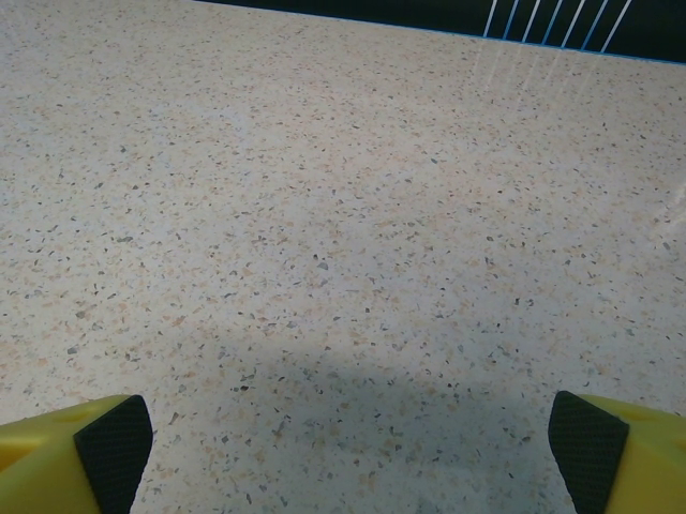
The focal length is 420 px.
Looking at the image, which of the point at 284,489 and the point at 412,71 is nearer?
the point at 284,489

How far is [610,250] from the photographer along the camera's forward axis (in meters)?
0.22

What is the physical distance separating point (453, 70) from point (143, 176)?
244mm

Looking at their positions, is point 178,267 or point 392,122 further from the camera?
point 392,122

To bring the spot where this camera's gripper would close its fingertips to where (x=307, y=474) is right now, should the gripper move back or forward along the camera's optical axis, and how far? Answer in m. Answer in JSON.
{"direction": "forward", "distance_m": 0.055}

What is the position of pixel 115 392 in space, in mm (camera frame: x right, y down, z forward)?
(-89, 51, 162)

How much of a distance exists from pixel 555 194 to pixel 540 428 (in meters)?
0.14

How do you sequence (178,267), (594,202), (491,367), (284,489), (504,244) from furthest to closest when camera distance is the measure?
1. (594,202)
2. (504,244)
3. (178,267)
4. (491,367)
5. (284,489)

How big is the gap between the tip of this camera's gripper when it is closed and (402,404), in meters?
0.08

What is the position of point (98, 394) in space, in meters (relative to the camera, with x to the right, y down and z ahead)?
(-0.097, 0.052, 0.163)

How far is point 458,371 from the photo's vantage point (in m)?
0.18

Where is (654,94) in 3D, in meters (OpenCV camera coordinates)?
(0.243, -0.131, 0.326)

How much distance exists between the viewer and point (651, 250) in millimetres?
225

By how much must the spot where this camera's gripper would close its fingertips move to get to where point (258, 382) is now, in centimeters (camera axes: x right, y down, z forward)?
(-3.6, 1.4, 7.5)

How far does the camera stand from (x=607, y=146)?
280 mm

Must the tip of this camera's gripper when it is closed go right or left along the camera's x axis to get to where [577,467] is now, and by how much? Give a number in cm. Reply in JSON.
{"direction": "right", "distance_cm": 4.5}

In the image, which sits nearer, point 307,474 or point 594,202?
point 307,474

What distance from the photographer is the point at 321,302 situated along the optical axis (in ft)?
0.63

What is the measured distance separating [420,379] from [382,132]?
168 millimetres

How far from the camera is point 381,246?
0.21m

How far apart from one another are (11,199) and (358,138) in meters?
0.20

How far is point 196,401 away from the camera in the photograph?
6.36 inches

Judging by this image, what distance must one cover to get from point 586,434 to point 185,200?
0.684 ft

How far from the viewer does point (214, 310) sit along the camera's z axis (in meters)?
0.19

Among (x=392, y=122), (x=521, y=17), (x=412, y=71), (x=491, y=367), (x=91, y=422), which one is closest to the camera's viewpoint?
(x=91, y=422)

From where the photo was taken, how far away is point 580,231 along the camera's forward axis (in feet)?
0.75
